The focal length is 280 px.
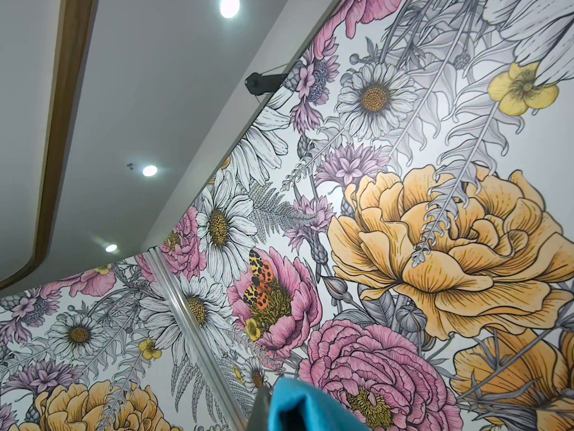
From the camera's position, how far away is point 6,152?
4.963 feet

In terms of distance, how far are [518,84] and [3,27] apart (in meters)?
1.69

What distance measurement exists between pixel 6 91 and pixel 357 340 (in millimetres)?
1809

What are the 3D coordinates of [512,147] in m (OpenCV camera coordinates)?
(0.302, -0.083, 0.396)

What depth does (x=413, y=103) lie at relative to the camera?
1.500 ft

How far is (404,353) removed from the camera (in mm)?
519

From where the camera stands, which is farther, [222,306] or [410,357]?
[222,306]

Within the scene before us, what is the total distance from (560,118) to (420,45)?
200 mm

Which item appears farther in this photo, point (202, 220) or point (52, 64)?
point (52, 64)

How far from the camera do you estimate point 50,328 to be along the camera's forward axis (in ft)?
2.20

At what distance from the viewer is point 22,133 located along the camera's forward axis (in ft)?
4.90

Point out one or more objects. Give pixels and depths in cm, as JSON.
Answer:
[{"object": "cloth", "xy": [321, 430], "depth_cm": 6.6}]

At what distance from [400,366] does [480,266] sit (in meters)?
0.23

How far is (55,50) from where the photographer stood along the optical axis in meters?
1.28

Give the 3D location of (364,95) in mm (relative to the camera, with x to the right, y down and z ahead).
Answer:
(130, -188, 499)

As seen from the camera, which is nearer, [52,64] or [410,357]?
[410,357]

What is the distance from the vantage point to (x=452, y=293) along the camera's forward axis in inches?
18.09

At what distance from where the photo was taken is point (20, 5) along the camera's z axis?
3.657 ft
